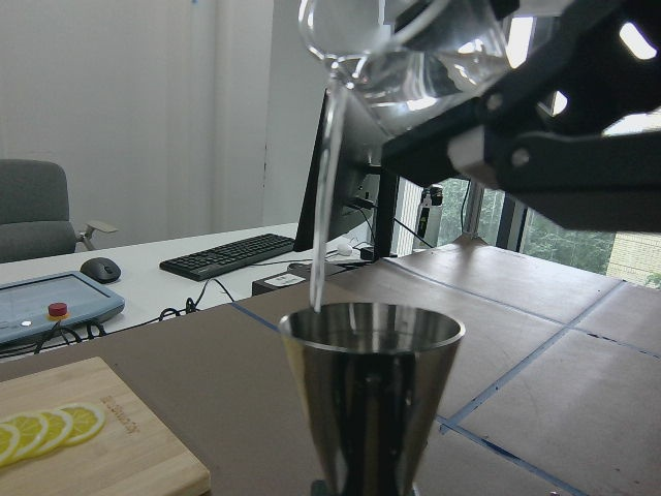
How far is the thin stream at (325, 197) from me, looking through this camera? Reply in plain English.
Its depth is about 21.0 cm.
How far is point (445, 304) from me, looking through this camera? Reply in plain English.
Its depth is about 85.2 cm.
How far is point (379, 293) from me, looking through this camera? Reply in plain English.
Its depth is about 87.2 cm.
How far is point (464, 59) from me, looking through this camera? Reply in plain English.
Its depth is about 12.6 cm.
How far is point (363, 209) from me, looking through this camera? Reply in plain English.
Its depth is about 119.0 cm.
How far is point (72, 71) from me, looking through this camera? Reply in plain English.
Its depth is about 224.9 cm.
Estimate how far from the lens point (476, 136) is. Reply in plain English.
Around 12.4 cm.
